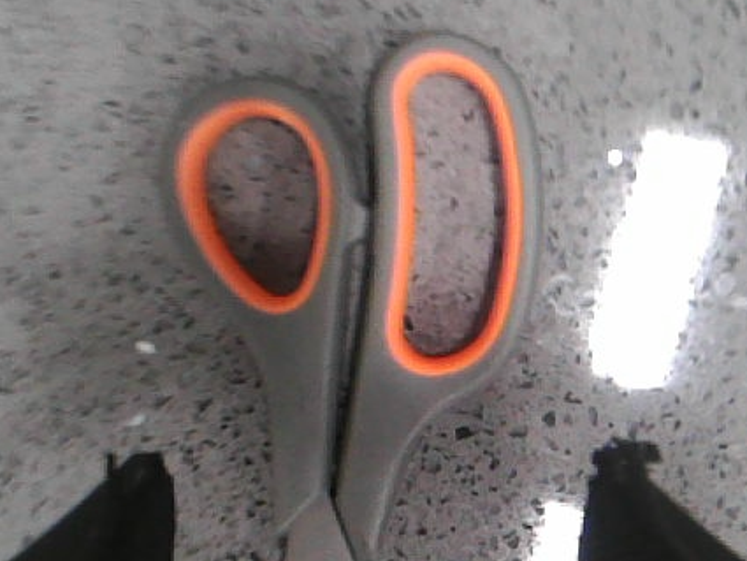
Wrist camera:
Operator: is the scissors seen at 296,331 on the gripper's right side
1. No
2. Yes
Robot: 1.
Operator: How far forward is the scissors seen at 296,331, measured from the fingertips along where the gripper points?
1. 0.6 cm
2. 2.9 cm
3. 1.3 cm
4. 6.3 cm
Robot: 4.
